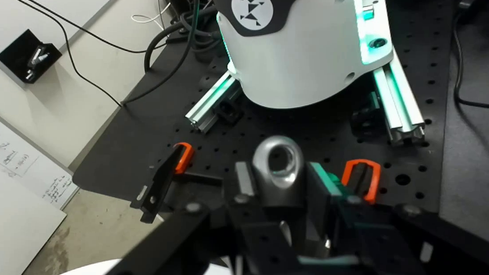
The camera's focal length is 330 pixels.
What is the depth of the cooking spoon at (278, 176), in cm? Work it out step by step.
True size ≈ 3.7 cm
Endpoints: (278, 135), (278, 206)
Size in the image = 206 − 135 = 71 px
Distance = focal length × true size / size in the image = 330 × 3.7 / 71 = 17.2 cm
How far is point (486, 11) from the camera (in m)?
0.36
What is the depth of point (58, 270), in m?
1.43
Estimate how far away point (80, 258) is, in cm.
142.8
